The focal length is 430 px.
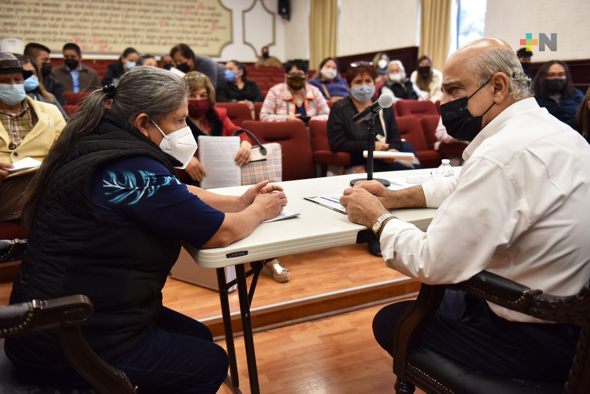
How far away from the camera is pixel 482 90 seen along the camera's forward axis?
1201 mm

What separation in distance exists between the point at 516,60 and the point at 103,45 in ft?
39.1

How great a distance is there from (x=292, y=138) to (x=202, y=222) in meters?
2.32

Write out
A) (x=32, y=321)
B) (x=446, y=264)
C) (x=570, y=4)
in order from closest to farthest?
(x=32, y=321) < (x=446, y=264) < (x=570, y=4)

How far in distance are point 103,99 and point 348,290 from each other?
165 centimetres

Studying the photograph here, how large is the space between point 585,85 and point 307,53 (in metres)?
7.93

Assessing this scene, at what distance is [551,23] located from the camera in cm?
595

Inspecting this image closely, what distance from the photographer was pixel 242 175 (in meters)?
2.62

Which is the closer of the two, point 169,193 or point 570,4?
point 169,193

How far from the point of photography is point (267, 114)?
4.13 meters

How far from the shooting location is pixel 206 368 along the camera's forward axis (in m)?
1.13

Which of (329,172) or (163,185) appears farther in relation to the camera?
(329,172)

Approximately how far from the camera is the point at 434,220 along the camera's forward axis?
1.03 meters

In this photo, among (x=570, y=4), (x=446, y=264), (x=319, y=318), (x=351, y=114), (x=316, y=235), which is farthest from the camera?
(x=570, y=4)

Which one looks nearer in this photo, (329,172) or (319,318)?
(319,318)

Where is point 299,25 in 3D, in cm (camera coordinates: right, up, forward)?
(14, 494, 1248)

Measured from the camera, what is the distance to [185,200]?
1055mm

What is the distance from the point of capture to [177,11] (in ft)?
38.9

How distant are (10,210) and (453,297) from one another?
83.0 inches

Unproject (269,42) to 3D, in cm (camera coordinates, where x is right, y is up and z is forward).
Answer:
(-79, 466, 1308)

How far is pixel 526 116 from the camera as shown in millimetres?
1091

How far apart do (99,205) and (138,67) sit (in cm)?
43

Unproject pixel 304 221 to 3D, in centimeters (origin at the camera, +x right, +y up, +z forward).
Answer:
(3, -7, 130)
